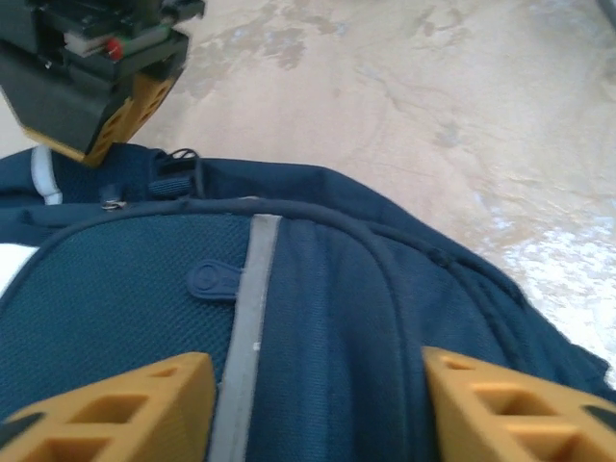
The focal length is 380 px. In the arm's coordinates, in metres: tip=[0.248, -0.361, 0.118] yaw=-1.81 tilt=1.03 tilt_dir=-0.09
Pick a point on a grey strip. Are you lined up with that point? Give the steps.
Grey strip: at (234, 409)
Spot straight below the gripper: (321, 378)
Error right in the image ≈ -0.022 m
Error up in the image ≈ -0.008 m
Image right, in the arm's axes = (cos(yaw), sin(yaw)) = (cos(-1.81), sin(-1.81)) = (-0.237, -0.972)
Image up, in the arm's axes = (-sin(yaw), cos(yaw)) = (0.972, -0.237)
Move = error right × image right + error up × image up = -0.022 × (-0.237, -0.972) + (-0.008) × (0.972, -0.237) = (-0.003, 0.023) m
Target = tip + move = (0.248, -0.361) + (-0.003, 0.023) = (0.245, -0.338) m
Length of the move = √((-0.003)² + 0.023²) = 0.023 m
Lined up (within 0.02 m)? 0.023 ≥ 0.02, so no
